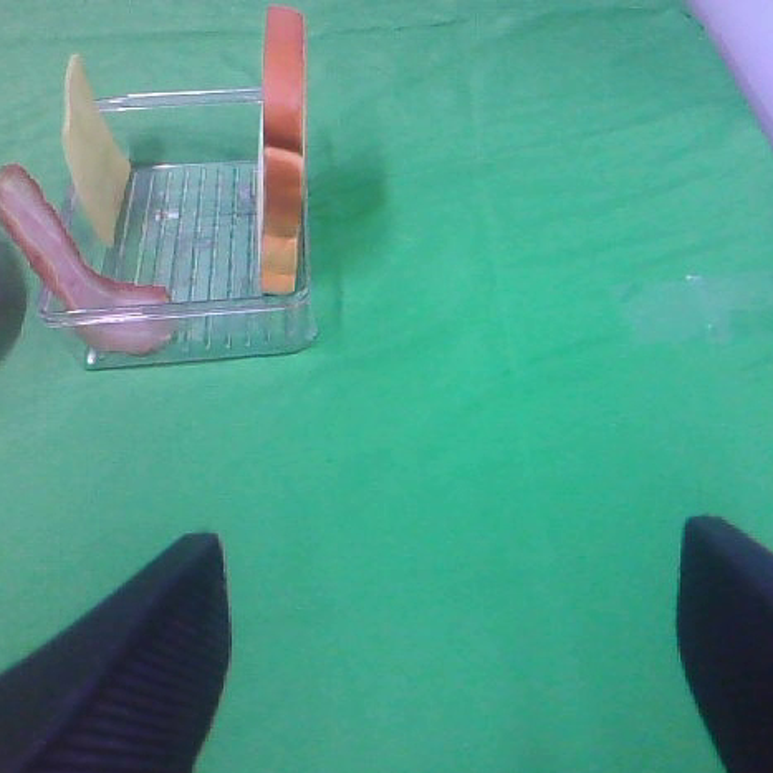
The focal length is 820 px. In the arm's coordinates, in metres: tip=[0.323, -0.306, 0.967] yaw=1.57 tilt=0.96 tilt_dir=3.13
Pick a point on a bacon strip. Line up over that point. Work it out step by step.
Bacon strip: at (19, 202)
Where the gripper would land: below the image
Offset right in the image: about -0.194 m
Offset up in the image: about 0.249 m
Image right, in the arm's axes = (cos(yaw), sin(yaw)) = (cos(1.57), sin(1.57)) = (0.001, 1.000)
Image up, in the arm's axes = (-sin(yaw), cos(yaw)) = (-1.000, 0.001)
Move = offset right * image right + offset up * image up = -0.194 * (0.001, 1.000) + 0.249 * (-1.000, 0.001) = (-0.249, -0.194) m
Goal = tip + move = (0.323, -0.306) + (-0.249, -0.194) = (0.074, -0.500) m
Length of the move = sqrt((-0.249)^2 + (-0.194)^2) = 0.316 m
Lined up before moving (within 0.02 m)? 0.316 >= 0.02, so no
